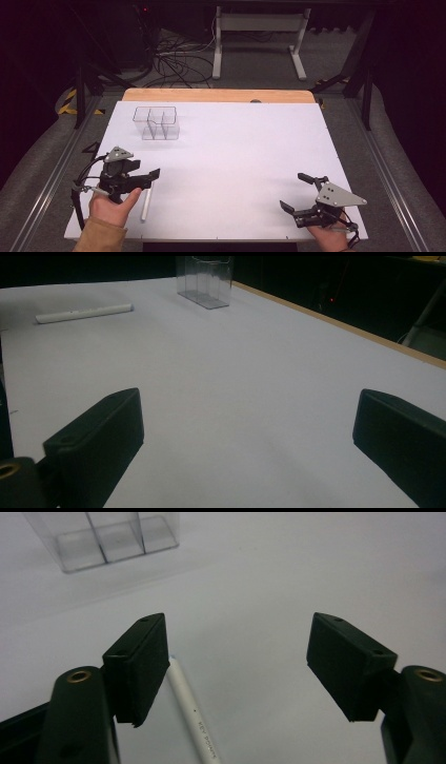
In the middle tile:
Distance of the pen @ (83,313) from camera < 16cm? nope
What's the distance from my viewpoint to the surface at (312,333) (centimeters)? 41.5cm
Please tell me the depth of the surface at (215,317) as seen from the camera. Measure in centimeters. 43.6cm
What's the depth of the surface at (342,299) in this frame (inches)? 71.4in
